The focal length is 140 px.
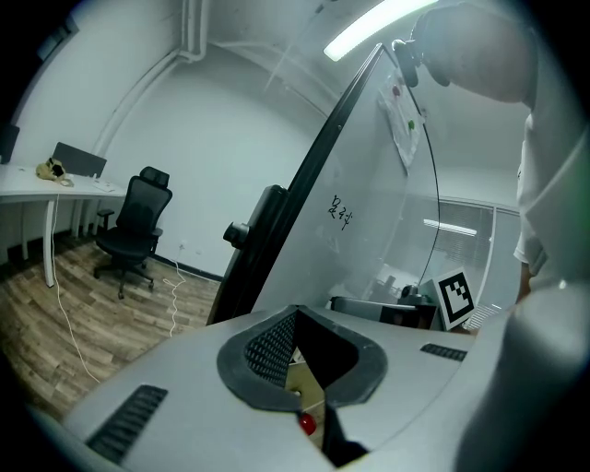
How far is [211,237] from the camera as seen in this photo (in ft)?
5.87

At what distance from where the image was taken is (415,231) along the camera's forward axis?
0.40 m

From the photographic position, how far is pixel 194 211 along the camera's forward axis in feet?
5.27

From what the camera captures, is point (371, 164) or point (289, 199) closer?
point (289, 199)

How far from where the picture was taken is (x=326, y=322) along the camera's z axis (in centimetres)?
8.1

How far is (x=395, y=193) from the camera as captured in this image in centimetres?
25.5

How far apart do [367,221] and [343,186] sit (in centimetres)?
8.5

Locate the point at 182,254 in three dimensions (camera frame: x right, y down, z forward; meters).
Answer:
(-1.588, 0.246, 1.642)

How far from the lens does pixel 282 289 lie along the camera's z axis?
161 mm

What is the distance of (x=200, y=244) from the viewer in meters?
1.74

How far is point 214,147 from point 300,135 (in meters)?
1.36

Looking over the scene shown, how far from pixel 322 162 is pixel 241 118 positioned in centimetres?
229.4

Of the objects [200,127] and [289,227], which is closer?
[289,227]

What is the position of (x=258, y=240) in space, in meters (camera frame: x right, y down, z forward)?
(-0.032, 0.002, 0.122)

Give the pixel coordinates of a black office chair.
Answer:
[131,225]

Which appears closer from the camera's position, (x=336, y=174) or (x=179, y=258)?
(x=336, y=174)

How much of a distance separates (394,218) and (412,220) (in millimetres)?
163

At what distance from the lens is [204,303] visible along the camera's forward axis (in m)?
1.35

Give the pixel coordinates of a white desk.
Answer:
(51,184)
